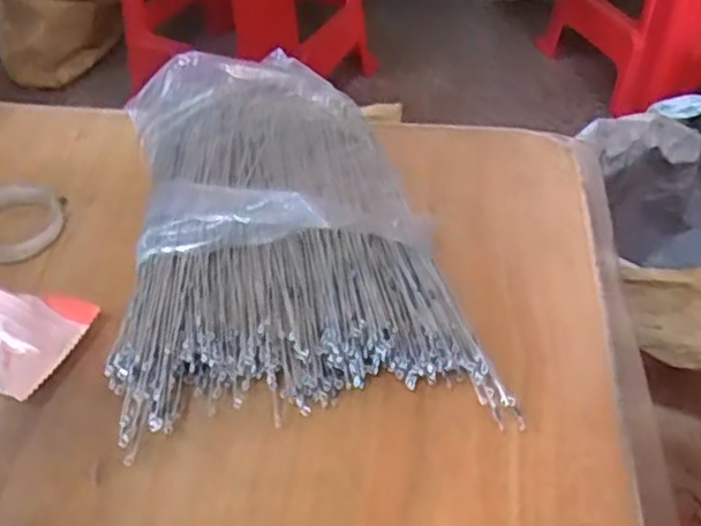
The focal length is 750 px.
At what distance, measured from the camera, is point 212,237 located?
0.341 meters

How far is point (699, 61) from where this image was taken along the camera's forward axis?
149.9cm

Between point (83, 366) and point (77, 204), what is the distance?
106 mm

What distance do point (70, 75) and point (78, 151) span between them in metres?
1.362

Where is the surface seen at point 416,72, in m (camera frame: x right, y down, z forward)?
(0.152, -0.436, 1.718)

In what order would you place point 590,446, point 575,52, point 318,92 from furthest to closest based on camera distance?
1. point 575,52
2. point 318,92
3. point 590,446

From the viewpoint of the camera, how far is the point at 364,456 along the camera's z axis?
0.298m

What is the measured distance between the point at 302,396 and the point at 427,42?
62.15 inches

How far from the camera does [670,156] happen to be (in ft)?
2.179

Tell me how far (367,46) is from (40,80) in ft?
2.359

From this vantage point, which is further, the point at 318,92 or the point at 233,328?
the point at 318,92

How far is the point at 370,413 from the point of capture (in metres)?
0.312

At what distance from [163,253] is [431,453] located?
5.83 inches

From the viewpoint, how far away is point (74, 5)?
61.61 inches

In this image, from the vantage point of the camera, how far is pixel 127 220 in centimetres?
39.2

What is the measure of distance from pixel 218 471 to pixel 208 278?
8.5 centimetres

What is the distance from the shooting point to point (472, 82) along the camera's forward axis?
5.626 ft

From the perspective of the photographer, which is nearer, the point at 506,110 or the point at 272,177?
the point at 272,177

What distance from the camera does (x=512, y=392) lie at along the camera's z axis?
312 mm

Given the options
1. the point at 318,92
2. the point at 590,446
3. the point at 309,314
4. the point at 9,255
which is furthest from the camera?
the point at 318,92

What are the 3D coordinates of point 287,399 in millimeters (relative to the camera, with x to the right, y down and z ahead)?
(-26, 56, 310)

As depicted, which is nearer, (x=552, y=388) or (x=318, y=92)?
(x=552, y=388)

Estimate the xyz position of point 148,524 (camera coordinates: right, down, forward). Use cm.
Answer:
(-7.4, 9.5, 27.8)
